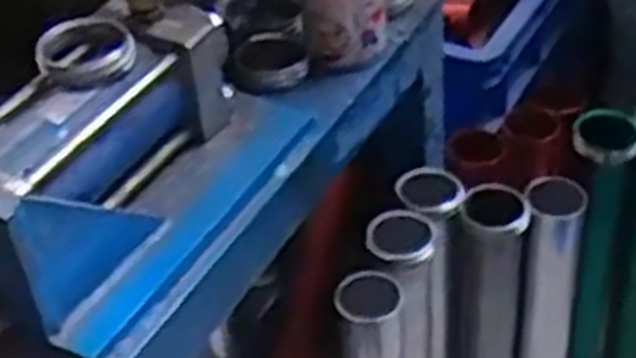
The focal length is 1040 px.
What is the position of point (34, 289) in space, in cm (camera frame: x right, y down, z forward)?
(-15.2, 5.9, 56.9)

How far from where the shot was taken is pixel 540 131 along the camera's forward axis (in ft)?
3.208

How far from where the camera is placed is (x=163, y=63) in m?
0.668

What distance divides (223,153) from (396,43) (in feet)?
0.626

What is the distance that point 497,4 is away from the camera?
111.4cm

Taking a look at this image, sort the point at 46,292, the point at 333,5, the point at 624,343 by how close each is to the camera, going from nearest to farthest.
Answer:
the point at 46,292, the point at 333,5, the point at 624,343

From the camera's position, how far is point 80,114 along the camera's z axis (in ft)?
2.083

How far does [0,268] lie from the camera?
57.3 cm

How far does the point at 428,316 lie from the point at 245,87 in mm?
284

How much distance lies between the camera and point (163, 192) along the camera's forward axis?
2.240 feet

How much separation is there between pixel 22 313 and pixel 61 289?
0.078 feet

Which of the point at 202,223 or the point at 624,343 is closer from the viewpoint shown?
the point at 202,223

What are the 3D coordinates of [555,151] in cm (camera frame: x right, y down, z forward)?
(22.0, -2.5, 95.2)

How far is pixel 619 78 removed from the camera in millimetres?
1243

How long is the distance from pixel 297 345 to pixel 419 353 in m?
0.196

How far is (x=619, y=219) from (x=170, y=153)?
0.502 m

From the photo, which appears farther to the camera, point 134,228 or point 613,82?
point 613,82

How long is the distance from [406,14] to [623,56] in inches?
18.94

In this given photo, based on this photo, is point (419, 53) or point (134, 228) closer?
point (134, 228)

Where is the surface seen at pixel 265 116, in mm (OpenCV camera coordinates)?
(-37, -44, 741)

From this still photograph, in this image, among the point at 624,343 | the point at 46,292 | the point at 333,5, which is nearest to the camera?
the point at 46,292

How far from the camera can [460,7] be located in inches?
40.23

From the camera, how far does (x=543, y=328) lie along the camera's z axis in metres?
1.002
